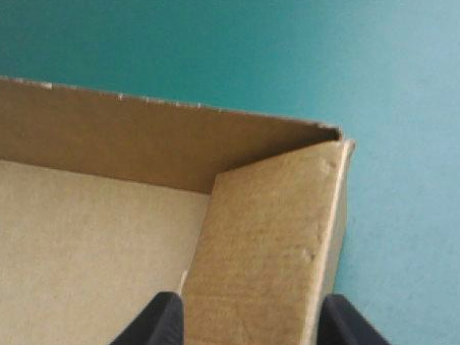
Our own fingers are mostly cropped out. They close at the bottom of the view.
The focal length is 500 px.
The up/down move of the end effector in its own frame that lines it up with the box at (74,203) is 2 inches down.
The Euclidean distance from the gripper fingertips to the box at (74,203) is 10 inches.
